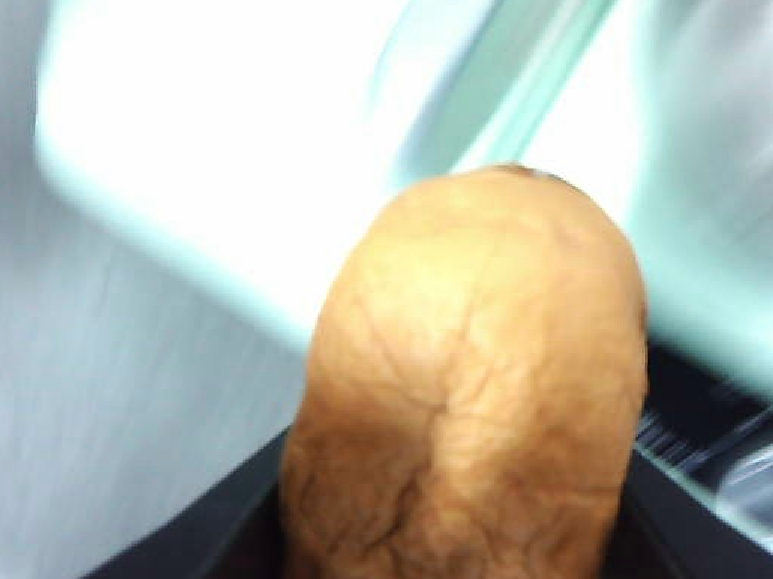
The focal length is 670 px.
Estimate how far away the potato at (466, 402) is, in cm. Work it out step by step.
Actual size ≈ 4.3 cm
Opposite edges: (303, 401), (642, 405)
Size in pixels = √((642 − 303)² + (405 − 401)²) = 339 px
Depth = focal length × actual size / size in pixels = 670 × 4.3 / 339 = 8.5 cm
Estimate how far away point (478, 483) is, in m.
0.08
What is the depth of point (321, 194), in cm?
21.6
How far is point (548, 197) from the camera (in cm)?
8.7
